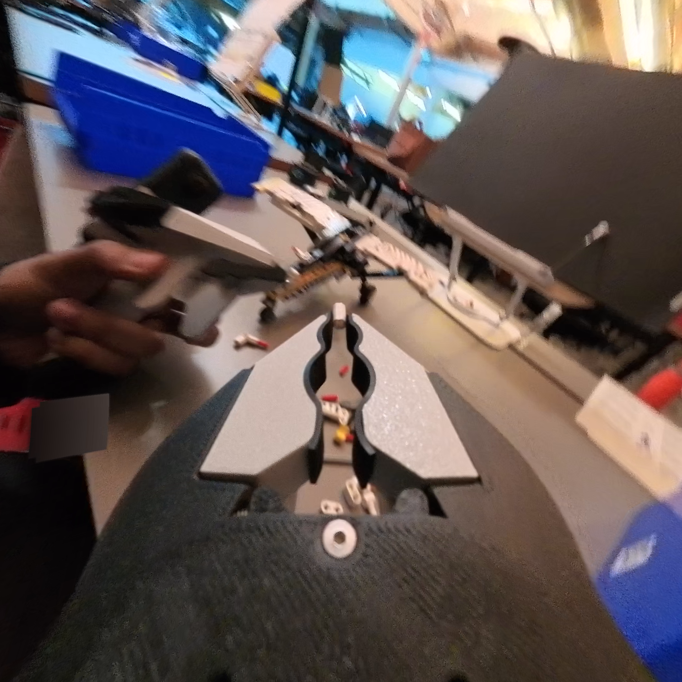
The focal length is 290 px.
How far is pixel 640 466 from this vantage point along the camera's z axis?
379 mm

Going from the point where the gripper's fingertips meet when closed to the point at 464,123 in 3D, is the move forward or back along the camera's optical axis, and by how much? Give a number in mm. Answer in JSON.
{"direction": "forward", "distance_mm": 373}

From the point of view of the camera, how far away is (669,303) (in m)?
0.34

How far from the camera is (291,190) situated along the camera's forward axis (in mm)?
389

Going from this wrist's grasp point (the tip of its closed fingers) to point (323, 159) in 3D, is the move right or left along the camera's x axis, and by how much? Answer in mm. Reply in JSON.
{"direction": "left", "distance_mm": 51}

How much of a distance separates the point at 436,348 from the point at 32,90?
0.85m

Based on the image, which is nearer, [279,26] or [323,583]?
[323,583]

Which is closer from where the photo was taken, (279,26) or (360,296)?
(360,296)

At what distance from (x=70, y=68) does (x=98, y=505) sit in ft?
2.26

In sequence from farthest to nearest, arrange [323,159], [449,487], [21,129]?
1. [323,159]
2. [21,129]
3. [449,487]

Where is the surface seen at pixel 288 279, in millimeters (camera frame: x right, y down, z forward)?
(-54, -64, 296)

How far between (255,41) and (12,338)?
1381mm

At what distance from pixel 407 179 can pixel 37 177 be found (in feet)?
1.84

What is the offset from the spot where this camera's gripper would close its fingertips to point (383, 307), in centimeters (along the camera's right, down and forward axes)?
(6.6, -3.8, 29.6)

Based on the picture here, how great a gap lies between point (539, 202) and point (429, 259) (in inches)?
13.62

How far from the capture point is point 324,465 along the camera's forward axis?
217mm

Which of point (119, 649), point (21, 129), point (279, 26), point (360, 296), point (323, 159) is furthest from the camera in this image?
point (279, 26)

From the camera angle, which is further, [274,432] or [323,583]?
[274,432]

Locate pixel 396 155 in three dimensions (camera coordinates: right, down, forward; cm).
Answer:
(42.5, -141.7, 219.0)

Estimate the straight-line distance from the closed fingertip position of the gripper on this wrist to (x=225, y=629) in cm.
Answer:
12.6

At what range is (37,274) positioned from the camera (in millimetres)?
160

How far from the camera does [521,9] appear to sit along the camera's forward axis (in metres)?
4.24

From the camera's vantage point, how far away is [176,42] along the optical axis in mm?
1521

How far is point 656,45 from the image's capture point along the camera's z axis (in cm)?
308.2

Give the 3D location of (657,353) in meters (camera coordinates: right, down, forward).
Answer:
(1.609, 0.066, 1.456)

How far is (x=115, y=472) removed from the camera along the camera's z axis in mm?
164

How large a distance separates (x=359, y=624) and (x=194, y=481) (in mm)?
42
